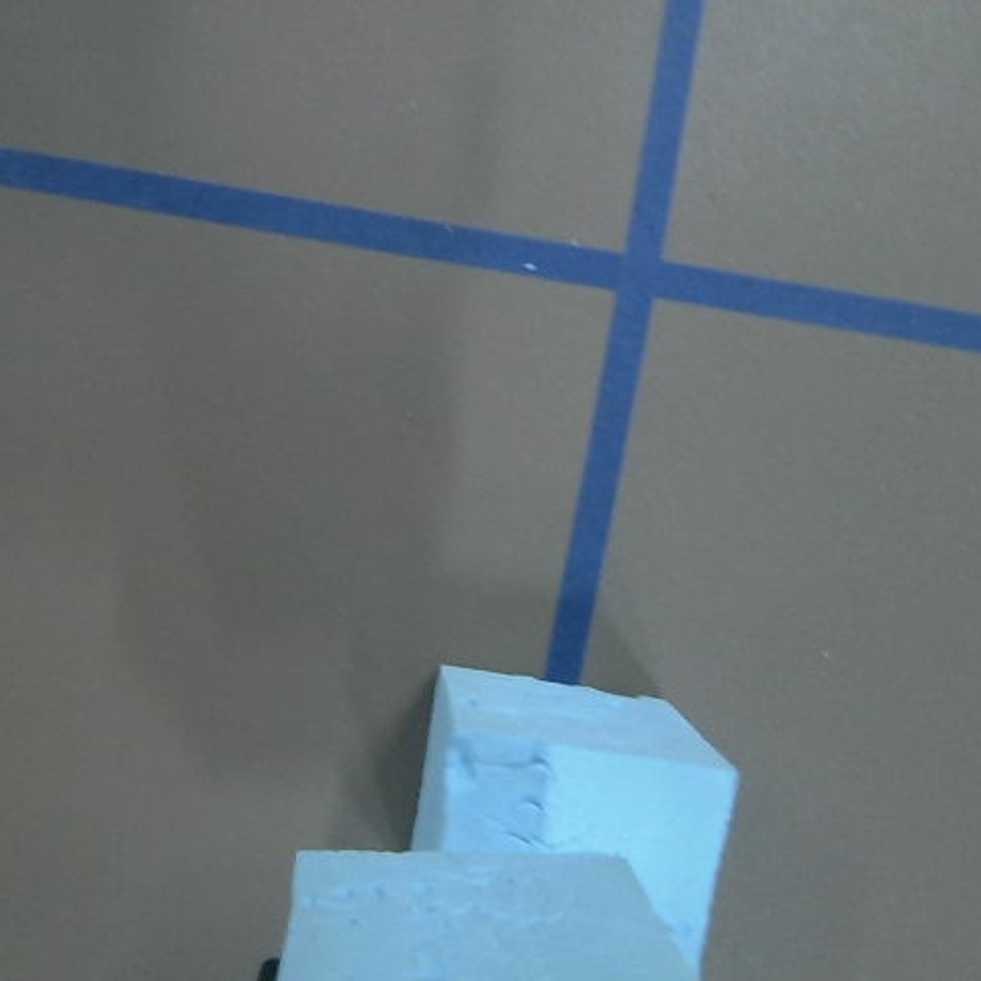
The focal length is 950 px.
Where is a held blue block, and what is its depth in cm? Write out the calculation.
Pixel: (464, 922)
Opposite edges: (289, 916), (659, 916)
Span in pixels = 659 - 289 = 370 px
Physical span: about 5.5 cm
Distance from the camera = focal length * physical span / span in pixels = 950 * 5.5 / 370 = 14.1 cm
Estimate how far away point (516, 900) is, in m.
0.145
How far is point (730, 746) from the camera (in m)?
0.256
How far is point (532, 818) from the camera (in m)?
0.195
